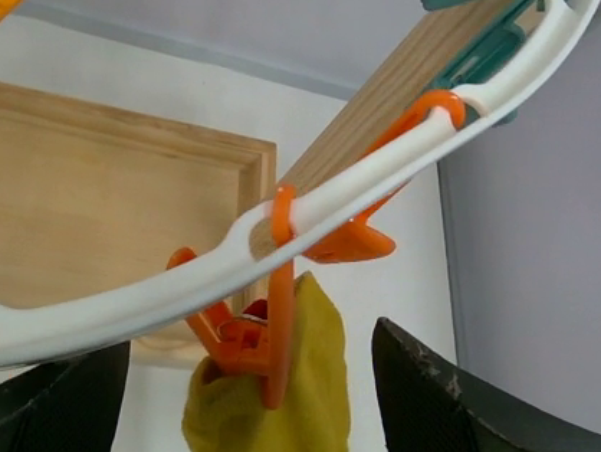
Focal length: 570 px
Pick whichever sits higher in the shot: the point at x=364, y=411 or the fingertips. the fingertips
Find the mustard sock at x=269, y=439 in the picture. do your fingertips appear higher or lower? higher
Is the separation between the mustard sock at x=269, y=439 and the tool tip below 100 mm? yep
